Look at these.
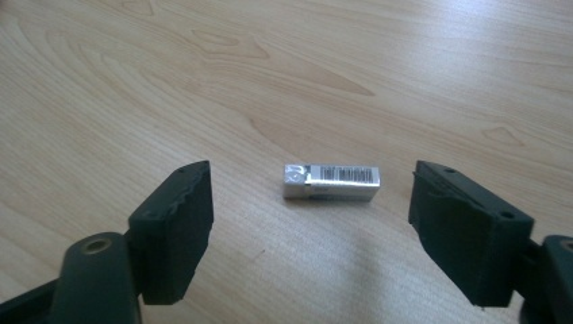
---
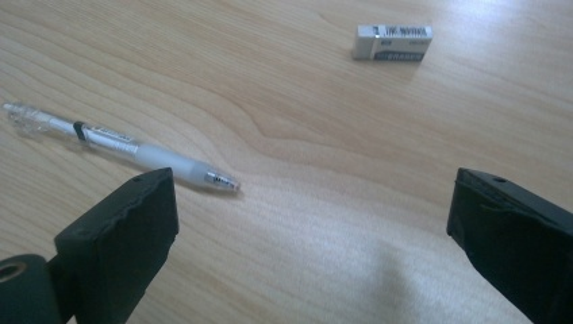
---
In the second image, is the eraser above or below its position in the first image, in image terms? above
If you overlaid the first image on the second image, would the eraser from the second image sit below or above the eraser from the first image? above
